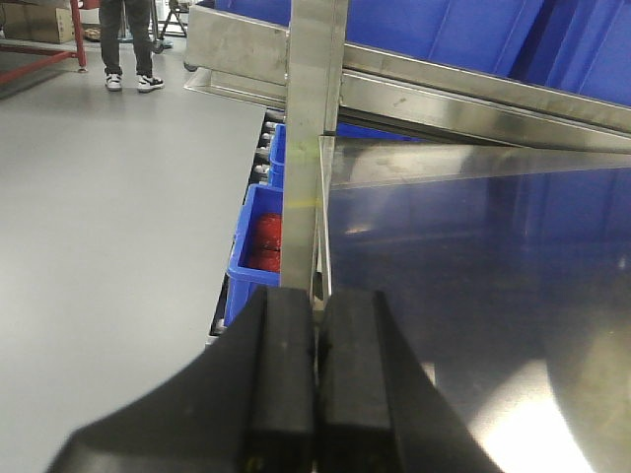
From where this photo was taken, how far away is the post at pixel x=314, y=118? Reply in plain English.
From the viewpoint of this photo, the post at pixel x=314, y=118 is 594mm away.
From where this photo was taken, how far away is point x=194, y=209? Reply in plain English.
From the viewpoint of this photo, point x=194, y=209 is 1796mm away.
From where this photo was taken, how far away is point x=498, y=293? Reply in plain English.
From the viewpoint of this photo, point x=498, y=293 is 333mm away.
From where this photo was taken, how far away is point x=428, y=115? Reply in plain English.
From the viewpoint of this photo, point x=428, y=115 is 607mm away.
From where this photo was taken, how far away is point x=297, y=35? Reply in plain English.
From the viewpoint of this photo, point x=297, y=35 is 549mm away.
